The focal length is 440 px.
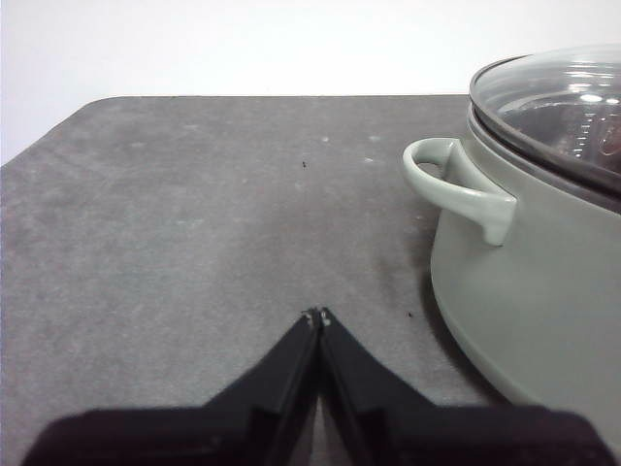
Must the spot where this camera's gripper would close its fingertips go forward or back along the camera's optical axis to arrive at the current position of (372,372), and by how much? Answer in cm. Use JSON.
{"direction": "back", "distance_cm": 4.1}

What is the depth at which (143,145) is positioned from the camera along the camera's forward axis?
556 millimetres

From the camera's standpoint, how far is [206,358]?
27.0 cm

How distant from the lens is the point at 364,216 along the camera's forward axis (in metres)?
0.410

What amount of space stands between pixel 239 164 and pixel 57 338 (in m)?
0.277

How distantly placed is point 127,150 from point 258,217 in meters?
0.236

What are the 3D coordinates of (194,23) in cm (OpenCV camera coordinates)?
(-18.8, -32.1, 67.6)

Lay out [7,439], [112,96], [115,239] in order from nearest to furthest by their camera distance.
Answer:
[7,439] < [115,239] < [112,96]

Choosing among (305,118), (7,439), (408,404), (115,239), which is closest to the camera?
(408,404)

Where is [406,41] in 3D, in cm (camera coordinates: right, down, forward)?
(14.0, -30.6, 70.4)

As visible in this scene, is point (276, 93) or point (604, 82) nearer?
point (604, 82)

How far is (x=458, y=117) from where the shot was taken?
24.92 inches

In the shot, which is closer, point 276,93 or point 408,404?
point 408,404

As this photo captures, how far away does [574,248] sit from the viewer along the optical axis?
0.563 ft

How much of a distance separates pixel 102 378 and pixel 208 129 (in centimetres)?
40.9

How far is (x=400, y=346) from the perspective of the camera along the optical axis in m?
0.279

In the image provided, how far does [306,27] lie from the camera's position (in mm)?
687

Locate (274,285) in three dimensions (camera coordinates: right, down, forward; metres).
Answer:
(-0.032, 0.039, 0.327)

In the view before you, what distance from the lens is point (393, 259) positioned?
353 mm

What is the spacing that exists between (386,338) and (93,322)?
0.194 m

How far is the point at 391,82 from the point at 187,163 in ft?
1.305

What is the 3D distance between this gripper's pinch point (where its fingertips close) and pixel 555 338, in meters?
0.118

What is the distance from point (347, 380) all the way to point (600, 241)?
12.6 cm

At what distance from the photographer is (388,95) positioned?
72.4cm

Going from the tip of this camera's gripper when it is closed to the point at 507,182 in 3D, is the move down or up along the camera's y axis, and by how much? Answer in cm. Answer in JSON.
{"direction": "up", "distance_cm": 4.9}

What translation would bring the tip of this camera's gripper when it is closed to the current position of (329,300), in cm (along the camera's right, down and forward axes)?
(0.8, 2.1, 18.1)

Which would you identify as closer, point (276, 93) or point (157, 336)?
point (157, 336)
